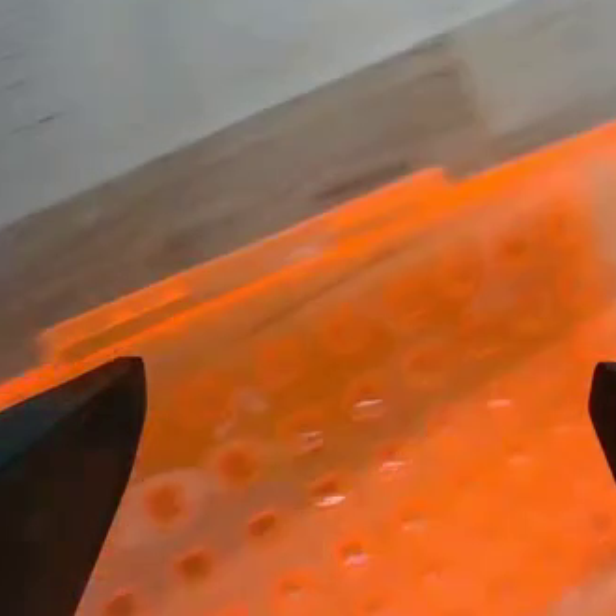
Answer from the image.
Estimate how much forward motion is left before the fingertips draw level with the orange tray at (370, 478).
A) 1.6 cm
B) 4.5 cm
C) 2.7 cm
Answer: C
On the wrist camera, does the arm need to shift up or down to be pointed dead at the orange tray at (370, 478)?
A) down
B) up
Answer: A
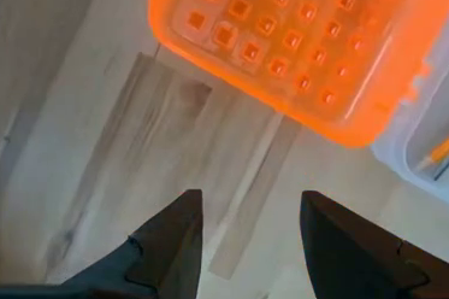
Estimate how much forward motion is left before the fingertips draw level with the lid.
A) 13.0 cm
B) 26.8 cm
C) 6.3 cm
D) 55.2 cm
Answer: A
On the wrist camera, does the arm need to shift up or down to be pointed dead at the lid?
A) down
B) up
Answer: B
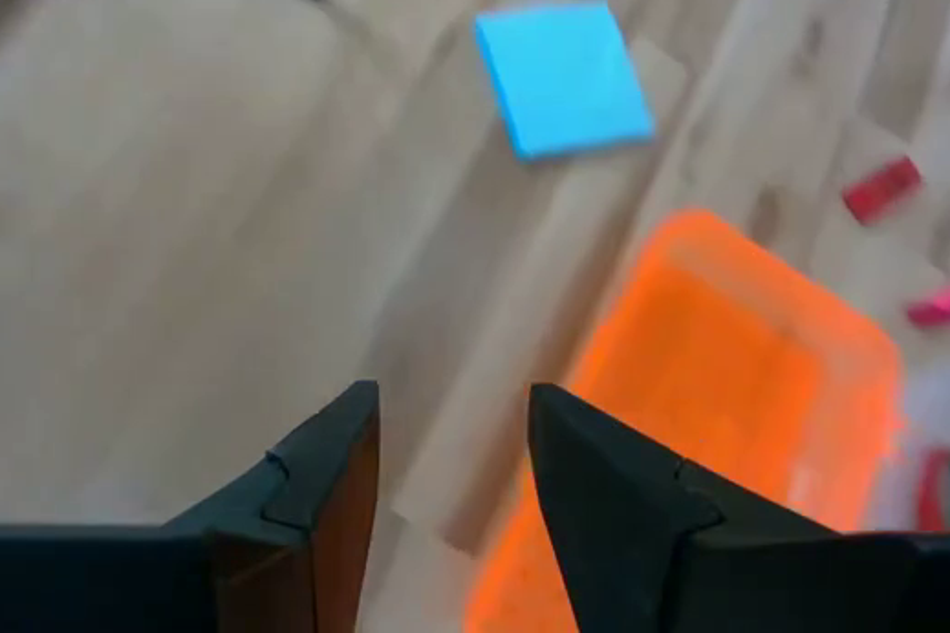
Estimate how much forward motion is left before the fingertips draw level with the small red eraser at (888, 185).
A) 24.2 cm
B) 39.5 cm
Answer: A
